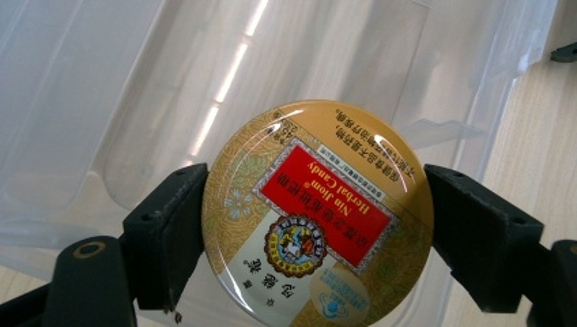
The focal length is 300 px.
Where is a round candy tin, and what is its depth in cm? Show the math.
Pixel: (317, 206)
Edges: (203, 213), (432, 213)
Size in pixels = 432 - 203 = 229 px
True size: about 6.6 cm
Distance from the camera = focal length * true size / size in pixels = 300 * 6.6 / 229 = 8.6 cm
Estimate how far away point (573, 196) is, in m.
0.213
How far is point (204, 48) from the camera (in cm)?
21.1
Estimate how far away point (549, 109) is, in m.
0.219
